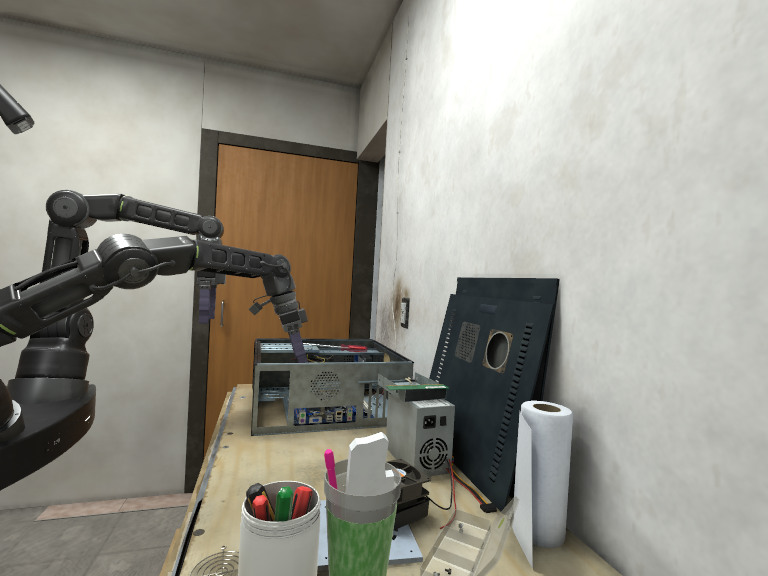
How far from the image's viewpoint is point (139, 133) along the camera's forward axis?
211.7 centimetres

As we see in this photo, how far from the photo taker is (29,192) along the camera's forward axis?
198.6 centimetres

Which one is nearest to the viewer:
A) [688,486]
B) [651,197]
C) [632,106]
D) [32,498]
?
[688,486]

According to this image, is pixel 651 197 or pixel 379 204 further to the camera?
pixel 379 204

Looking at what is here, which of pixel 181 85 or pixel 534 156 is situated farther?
pixel 181 85

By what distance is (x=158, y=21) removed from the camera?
6.235ft

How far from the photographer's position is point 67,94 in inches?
79.49

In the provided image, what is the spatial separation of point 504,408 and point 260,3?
6.459ft

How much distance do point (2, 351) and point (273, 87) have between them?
6.620 ft

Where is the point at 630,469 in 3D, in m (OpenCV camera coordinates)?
(0.340, 0.251, 0.534)

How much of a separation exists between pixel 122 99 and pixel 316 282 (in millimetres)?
1432

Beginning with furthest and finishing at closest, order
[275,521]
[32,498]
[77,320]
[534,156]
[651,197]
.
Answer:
1. [32,498]
2. [77,320]
3. [534,156]
4. [651,197]
5. [275,521]

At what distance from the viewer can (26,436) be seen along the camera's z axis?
735 mm

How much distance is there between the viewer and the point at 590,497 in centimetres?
59.7

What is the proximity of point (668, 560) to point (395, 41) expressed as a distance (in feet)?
6.384

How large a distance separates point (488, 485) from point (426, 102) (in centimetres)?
118.7

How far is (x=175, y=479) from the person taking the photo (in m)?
2.221

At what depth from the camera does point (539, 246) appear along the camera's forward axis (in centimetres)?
73.9

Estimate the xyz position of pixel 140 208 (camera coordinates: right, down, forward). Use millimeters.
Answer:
(-667, -218, 1060)

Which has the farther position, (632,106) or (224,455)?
(224,455)

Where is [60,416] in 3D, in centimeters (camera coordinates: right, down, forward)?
(-70.1, 27.8, 83.9)

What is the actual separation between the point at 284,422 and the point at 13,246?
196.8 cm

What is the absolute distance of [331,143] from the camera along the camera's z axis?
241.1cm
